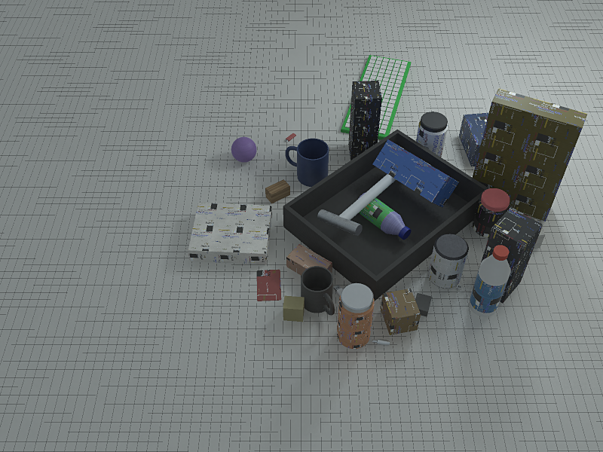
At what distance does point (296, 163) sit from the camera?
1.798 meters

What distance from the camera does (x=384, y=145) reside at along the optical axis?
1789mm

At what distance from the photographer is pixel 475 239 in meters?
1.663

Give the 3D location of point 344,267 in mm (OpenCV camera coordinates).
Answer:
(96, 94, 1568)

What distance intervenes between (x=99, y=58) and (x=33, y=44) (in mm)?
235

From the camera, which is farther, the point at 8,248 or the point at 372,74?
the point at 372,74

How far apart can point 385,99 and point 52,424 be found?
47.81 inches

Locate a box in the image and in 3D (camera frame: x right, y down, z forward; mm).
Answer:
(415, 173), at (273, -125, 1665)

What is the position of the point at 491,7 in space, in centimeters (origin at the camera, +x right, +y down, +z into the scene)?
(63.4, -73.3, 233.1)

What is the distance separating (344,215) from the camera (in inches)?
62.96

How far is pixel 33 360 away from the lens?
57.11 inches

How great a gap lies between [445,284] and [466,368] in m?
0.203

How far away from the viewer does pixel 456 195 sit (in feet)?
5.759

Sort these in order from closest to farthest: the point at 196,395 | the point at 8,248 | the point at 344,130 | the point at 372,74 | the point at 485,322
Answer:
the point at 196,395, the point at 485,322, the point at 8,248, the point at 344,130, the point at 372,74

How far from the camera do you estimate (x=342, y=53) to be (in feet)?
7.085

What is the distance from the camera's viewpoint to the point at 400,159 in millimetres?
1693

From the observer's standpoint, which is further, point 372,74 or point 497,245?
point 372,74

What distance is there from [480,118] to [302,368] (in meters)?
0.846
